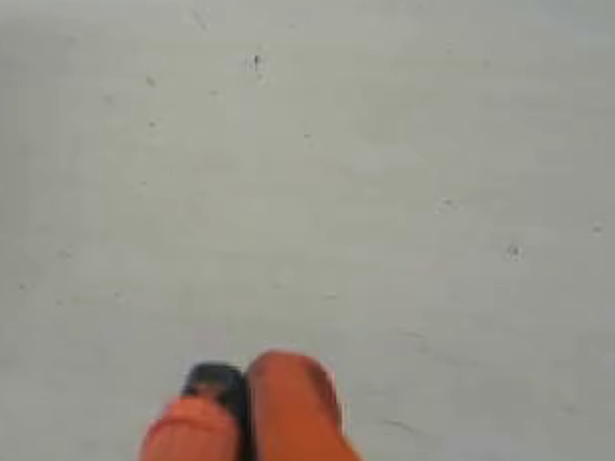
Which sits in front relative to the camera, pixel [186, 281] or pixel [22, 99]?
pixel [186, 281]
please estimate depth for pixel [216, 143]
44.7 cm
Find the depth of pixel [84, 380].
34.2 cm
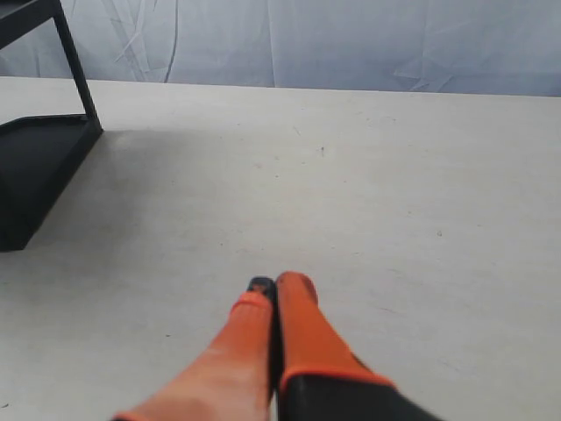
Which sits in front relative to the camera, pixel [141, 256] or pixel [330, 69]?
pixel [141, 256]
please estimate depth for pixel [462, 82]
66.6 cm
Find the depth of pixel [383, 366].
28.8 cm
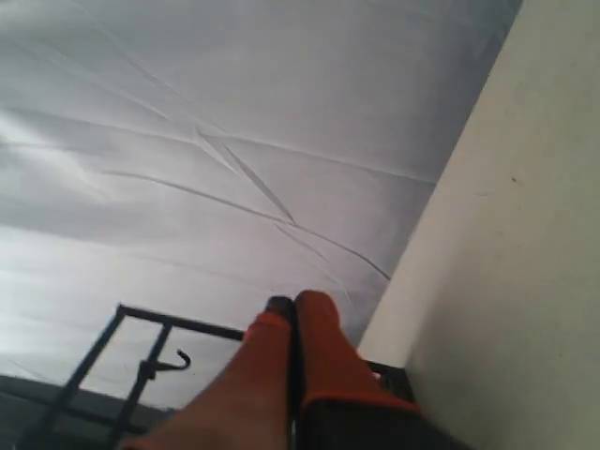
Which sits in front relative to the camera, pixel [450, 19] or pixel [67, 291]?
pixel [450, 19]
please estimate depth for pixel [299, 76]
66.7 cm
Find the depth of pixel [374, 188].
74.8 cm
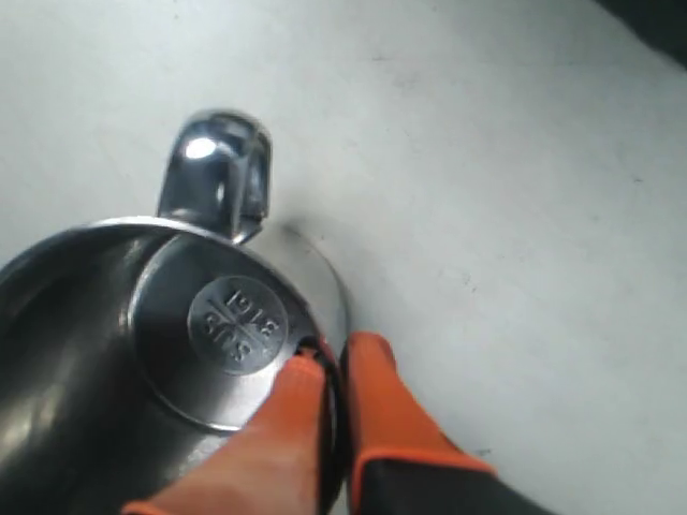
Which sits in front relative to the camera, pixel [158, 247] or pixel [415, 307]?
pixel [158, 247]
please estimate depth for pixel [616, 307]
17.9 cm
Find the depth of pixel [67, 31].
17.7 cm
